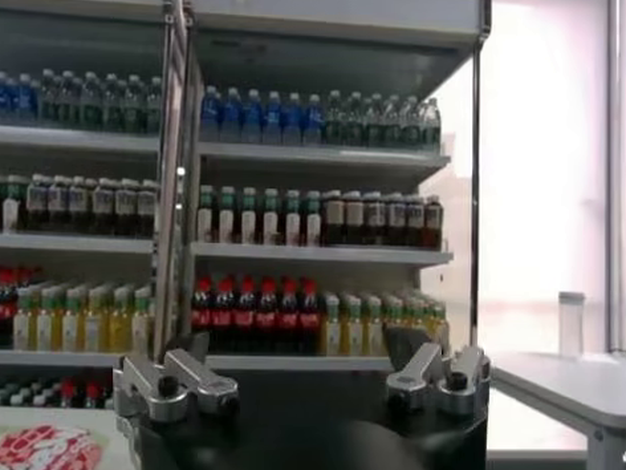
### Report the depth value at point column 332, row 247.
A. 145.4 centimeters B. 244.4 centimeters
A. 145.4 centimeters

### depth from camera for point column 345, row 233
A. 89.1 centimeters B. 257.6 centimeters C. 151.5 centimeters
C. 151.5 centimeters

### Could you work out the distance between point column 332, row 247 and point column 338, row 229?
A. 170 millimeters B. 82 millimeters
B. 82 millimeters

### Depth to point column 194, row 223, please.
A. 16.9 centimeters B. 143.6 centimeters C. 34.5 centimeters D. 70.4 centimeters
B. 143.6 centimeters

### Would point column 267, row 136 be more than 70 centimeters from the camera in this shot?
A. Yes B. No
A. Yes

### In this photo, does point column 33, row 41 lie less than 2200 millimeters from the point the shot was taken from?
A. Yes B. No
A. Yes

